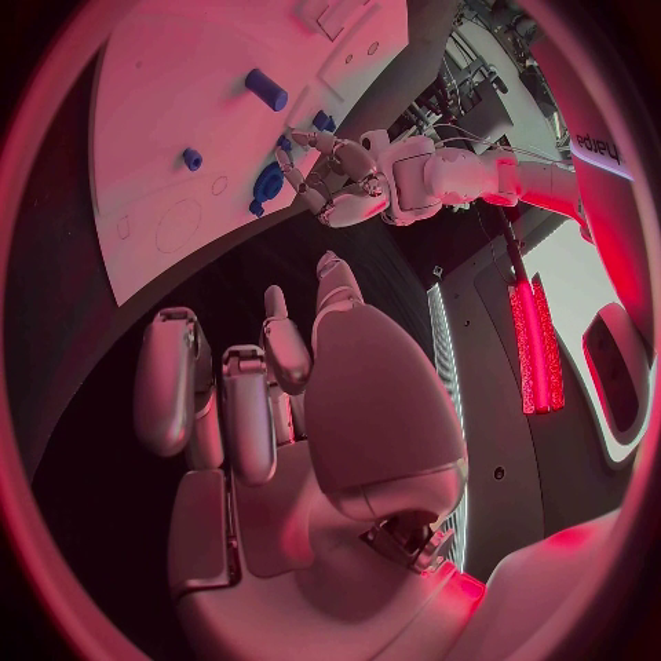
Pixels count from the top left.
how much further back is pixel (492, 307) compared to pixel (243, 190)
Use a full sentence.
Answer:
Seen from the camera, pixel (492, 307) lies further off than pixel (243, 190) by about 1632 millimetres.
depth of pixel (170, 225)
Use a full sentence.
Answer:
Pixel (170, 225) appears at a camera distance of 153 millimetres.
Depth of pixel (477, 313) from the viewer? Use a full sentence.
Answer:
From the viewpoint of this photo, pixel (477, 313) is 2042 millimetres away.
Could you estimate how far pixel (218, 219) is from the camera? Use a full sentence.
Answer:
Pixel (218, 219) is at a depth of 231 millimetres.
